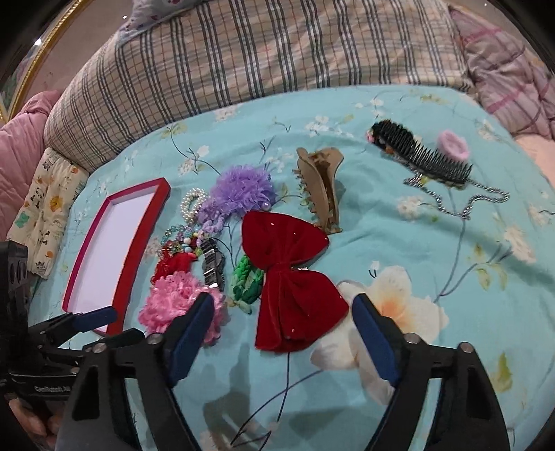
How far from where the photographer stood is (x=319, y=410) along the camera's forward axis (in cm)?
10.9

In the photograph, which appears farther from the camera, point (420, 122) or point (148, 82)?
point (148, 82)

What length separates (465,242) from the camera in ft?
0.50

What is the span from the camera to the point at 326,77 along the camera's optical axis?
1.239ft

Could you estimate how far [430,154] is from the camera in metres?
0.21

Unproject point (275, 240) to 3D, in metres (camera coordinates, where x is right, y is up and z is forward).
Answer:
(-0.005, -0.002, 0.193)

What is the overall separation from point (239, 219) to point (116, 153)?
57.5 cm

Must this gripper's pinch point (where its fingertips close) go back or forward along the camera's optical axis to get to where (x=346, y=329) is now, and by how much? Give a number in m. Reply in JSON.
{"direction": "forward", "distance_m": 0.020}

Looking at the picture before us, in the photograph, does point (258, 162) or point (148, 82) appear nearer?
point (258, 162)

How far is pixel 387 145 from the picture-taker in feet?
0.79

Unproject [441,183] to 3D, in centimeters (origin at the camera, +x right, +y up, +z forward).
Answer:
(19.3, 6.7, 19.8)

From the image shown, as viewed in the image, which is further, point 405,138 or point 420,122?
point 420,122

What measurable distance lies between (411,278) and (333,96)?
362 millimetres

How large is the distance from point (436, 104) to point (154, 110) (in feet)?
2.10

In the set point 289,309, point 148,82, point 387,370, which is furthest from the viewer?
point 148,82

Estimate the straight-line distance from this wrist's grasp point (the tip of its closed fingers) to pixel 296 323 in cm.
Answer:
3.8

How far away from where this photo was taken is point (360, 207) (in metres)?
0.21

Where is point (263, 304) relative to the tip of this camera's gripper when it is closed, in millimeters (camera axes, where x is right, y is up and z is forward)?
(-15, -15, 31)

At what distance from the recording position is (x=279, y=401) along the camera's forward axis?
12.1 centimetres

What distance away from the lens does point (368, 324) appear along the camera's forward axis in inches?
3.58

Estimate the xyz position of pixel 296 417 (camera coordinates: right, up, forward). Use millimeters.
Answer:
(10, -125, 110)

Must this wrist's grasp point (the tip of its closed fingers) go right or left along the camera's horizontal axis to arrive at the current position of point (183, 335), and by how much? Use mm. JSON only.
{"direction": "left", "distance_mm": 41}

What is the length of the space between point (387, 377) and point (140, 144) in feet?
2.09

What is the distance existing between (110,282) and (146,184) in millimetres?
202

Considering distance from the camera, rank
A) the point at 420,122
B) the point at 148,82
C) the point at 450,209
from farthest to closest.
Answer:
the point at 148,82 → the point at 420,122 → the point at 450,209

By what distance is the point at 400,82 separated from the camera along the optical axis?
35.3cm

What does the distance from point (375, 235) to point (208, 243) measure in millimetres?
190
